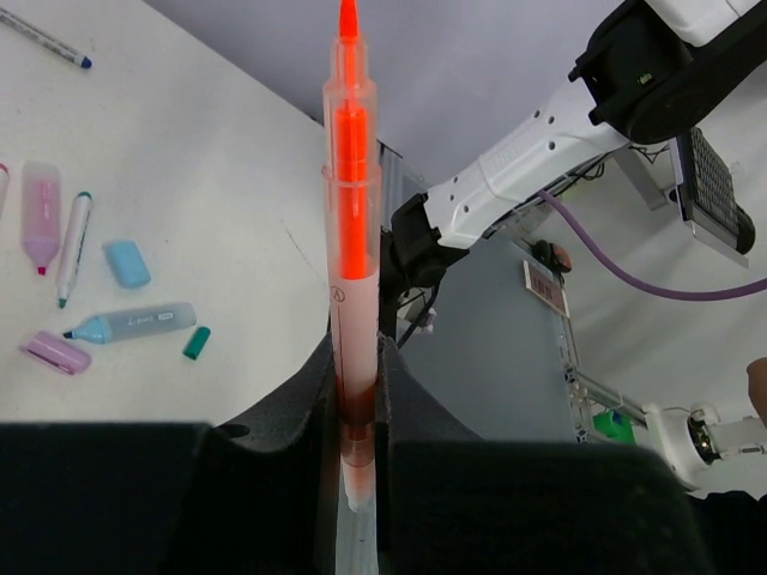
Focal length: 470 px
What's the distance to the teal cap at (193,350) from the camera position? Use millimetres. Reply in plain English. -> The teal cap at (193,350) appears at a camera distance of 417 millimetres.
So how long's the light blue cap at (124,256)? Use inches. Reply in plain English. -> Tip to tip, the light blue cap at (124,256) measures about 1.8 inches.
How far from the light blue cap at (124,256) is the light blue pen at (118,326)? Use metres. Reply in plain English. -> The 3D distance between the light blue pen at (118,326) and the light blue cap at (124,256) comes to 0.064 metres.
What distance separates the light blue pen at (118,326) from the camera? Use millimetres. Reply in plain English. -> From the lens, the light blue pen at (118,326) is about 381 millimetres away.
